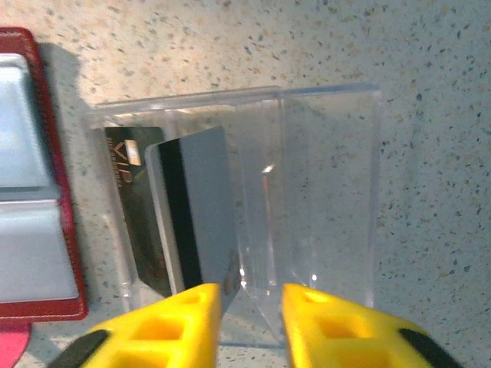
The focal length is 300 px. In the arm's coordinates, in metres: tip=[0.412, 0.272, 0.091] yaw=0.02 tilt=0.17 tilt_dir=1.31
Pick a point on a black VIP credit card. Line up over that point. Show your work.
Black VIP credit card: at (128, 142)
Where the gripper would land: (243, 210)
Gap right in the picture ≈ -0.048 m
Gap up in the picture ≈ 0.042 m
Picture right, in the arm's axes = (cos(yaw), sin(yaw)) = (cos(0.02), sin(0.02)) = (1.000, 0.020)
Picture up, in the arm's axes = (-sin(yaw), cos(yaw)) = (-0.020, 1.000)
Move = gap right × picture right + gap up × picture up = -0.048 × (1.000, 0.020) + 0.042 × (-0.020, 1.000) = (-0.049, 0.041) m
New position = tip + move = (0.412, 0.272) + (-0.049, 0.041) = (0.363, 0.313) m
Distance to move = √((-0.049)² + 0.041²) = 0.064 m
Lined up to begin with (within 0.02 m)? 0.064 ≥ 0.02, so no
